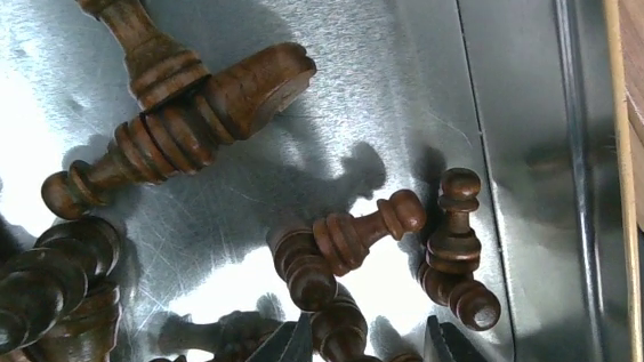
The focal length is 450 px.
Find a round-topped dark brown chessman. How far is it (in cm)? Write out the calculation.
Location: (176, 138)
Edge pixels: (48, 206), (314, 66)
Size in pixels = √((314 - 48)² + (206 - 66)²) = 301 px
Actual size ≈ 6.4 cm
Depth = focal length × actual size / size in pixels = 450 × 6.4 / 301 = 9.6 cm
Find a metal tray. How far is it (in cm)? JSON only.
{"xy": [452, 30], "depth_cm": 12.4}
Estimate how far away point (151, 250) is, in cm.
11.4
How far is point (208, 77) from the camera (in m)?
0.096
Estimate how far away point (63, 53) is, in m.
0.098
